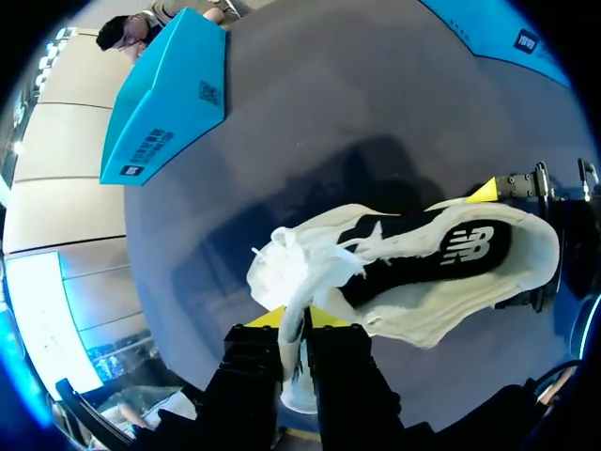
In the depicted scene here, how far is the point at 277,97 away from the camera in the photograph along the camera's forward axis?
0.231m

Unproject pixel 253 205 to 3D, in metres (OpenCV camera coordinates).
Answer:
(-0.061, -0.033, 0.260)

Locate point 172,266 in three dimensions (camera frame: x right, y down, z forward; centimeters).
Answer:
(-27.7, 7.9, 36.7)

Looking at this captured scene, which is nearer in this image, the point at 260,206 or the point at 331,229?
the point at 331,229

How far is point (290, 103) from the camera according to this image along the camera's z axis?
8.84 inches

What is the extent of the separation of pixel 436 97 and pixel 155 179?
0.556 metres

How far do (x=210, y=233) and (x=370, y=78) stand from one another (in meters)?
0.322

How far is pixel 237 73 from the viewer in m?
0.257

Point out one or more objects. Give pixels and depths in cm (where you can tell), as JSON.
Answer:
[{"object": "white strip", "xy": [299, 296]}, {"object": "black insole", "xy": [441, 254], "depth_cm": 14.2}]

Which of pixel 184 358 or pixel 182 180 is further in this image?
pixel 184 358

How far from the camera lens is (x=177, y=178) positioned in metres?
0.333

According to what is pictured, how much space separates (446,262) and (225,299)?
312 millimetres

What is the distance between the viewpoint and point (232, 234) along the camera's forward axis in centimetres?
28.0

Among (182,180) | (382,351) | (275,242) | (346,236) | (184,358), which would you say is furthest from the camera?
(184,358)

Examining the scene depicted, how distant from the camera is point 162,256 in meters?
0.385

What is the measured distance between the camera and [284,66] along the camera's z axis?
222 millimetres

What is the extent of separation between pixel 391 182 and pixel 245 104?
0.779ft

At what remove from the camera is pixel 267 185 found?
24.8 centimetres
